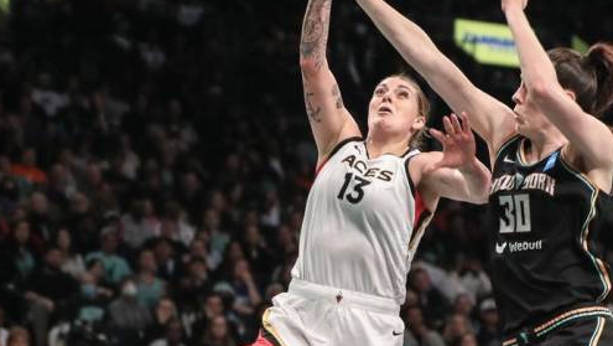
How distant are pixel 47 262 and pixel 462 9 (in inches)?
541

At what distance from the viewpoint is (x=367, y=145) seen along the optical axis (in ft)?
24.6

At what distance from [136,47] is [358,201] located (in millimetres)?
15459

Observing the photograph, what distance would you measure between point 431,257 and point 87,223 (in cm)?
521

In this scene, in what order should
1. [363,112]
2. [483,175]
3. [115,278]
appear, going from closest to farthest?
1. [483,175]
2. [115,278]
3. [363,112]

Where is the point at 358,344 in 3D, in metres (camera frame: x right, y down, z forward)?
(0.25, 0.81, 7.05)

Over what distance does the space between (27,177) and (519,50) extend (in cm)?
1200

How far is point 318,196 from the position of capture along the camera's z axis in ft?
23.8

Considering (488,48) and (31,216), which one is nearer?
(31,216)

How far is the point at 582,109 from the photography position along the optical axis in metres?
6.62

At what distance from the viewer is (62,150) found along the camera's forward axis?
1810 centimetres

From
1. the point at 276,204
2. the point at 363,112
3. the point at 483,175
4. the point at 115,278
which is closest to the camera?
the point at 483,175

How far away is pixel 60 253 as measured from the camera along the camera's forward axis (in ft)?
50.8

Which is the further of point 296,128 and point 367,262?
point 296,128

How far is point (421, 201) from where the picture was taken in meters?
7.37

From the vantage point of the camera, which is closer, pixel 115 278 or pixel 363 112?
pixel 115 278

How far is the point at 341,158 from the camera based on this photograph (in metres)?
7.36

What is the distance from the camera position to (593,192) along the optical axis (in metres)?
6.33

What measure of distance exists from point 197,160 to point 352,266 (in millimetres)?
12999

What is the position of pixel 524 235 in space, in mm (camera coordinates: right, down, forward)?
(937, 266, 6395)

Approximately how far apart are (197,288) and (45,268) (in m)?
1.64

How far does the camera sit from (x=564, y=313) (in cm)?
635

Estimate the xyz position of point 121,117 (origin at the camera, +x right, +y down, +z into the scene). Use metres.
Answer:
(-2.55, -0.77, 20.49)
